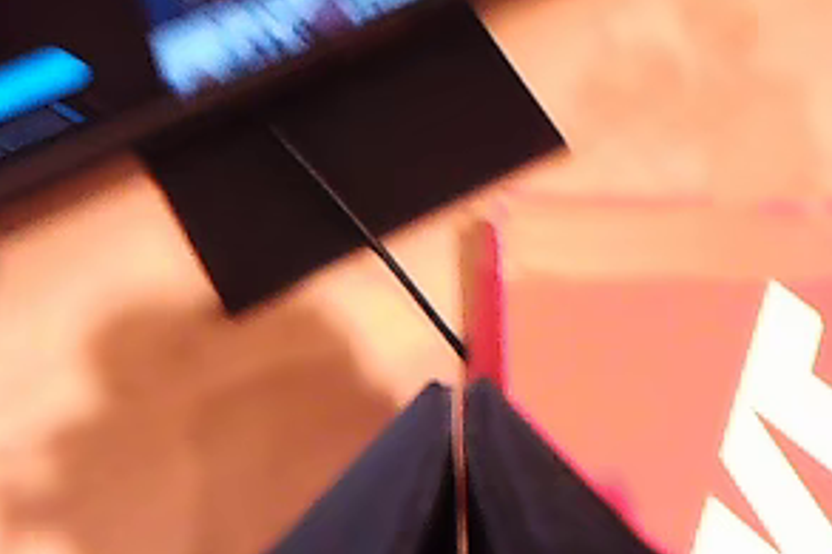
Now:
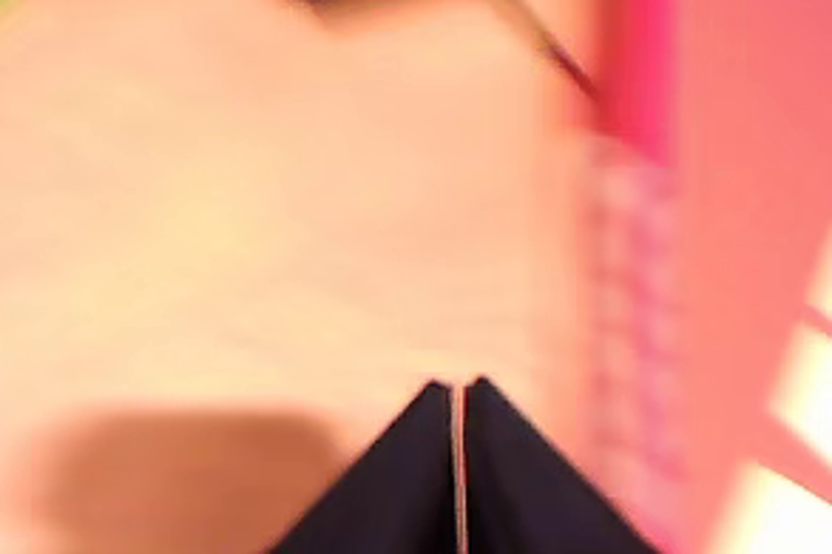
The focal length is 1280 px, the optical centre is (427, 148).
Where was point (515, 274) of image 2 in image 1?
hidden
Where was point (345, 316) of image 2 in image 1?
out of view
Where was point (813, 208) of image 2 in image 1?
hidden
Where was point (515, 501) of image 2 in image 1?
on the gripper
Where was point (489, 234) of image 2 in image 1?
hidden
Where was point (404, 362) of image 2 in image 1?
out of view
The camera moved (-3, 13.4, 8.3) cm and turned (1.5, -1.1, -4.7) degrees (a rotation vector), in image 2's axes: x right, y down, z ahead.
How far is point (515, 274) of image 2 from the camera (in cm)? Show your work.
Same point in image 1: hidden, so can't triangulate
Estimated depth ≈ 43.7 cm
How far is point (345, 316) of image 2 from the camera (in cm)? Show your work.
Same point in image 1: out of view, so can't triangulate
Estimated depth ≈ 42.4 cm
